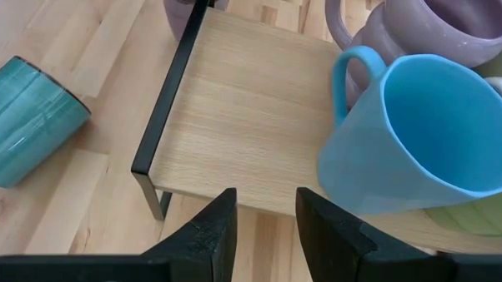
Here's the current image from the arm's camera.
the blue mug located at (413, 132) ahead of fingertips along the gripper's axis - 0.102 m
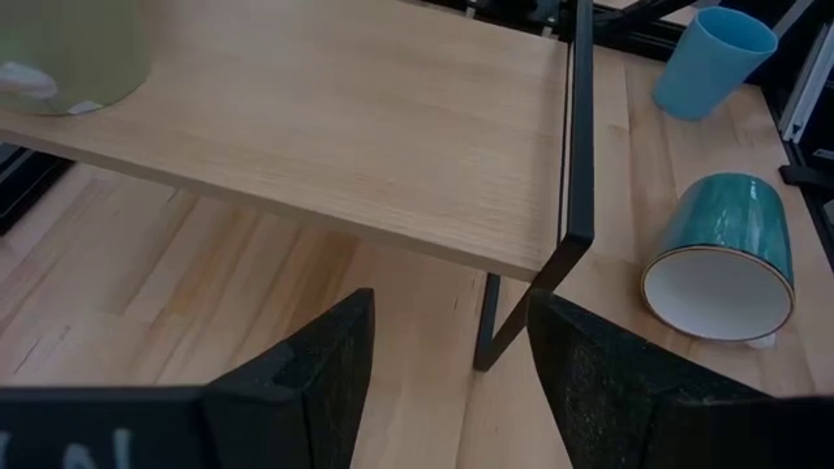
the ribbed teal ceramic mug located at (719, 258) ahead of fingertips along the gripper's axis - 0.178 m
